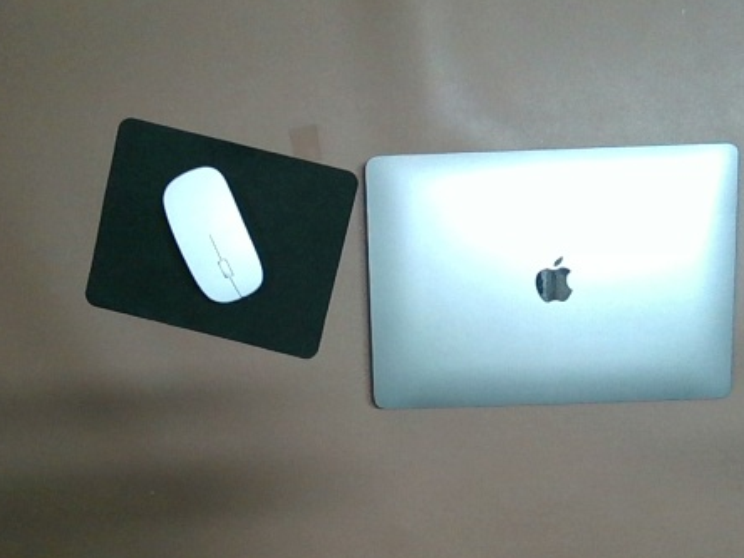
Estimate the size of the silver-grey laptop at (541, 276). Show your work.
True size ≈ 30.2 cm
Edges: (369, 283), (732, 270)
Size in the image = √((732 − 369)² + (283 − 270)²) = 363 px
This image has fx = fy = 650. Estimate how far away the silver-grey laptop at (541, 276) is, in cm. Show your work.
Depth = focal length × true size ÷ size in the image = 650 × 30.2 ÷ 363 = 54.1 cm
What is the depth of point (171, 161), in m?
0.541
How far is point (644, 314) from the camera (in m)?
0.541
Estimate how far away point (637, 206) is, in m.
0.532
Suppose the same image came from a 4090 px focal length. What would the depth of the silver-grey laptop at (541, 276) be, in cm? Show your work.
Depth = focal length × true size ÷ size in the image = 4090 × 30.2 ÷ 363 = 340.3 cm
